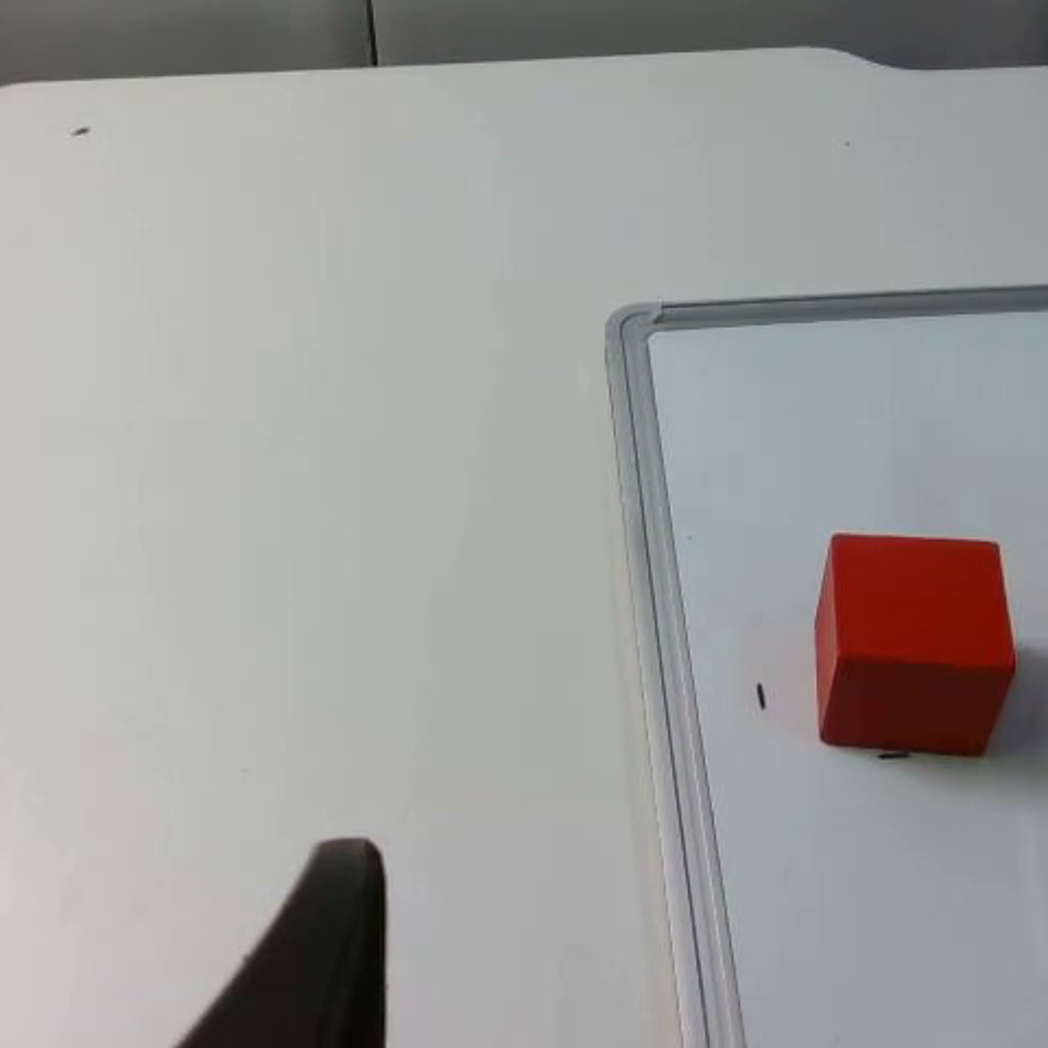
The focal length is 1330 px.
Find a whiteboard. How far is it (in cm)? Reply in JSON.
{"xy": [922, 900], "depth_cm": 39.6}
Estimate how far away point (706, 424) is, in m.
0.535
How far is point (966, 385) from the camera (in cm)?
54.0
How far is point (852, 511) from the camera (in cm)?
49.9
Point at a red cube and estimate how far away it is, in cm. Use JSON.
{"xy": [913, 632], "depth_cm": 39.7}
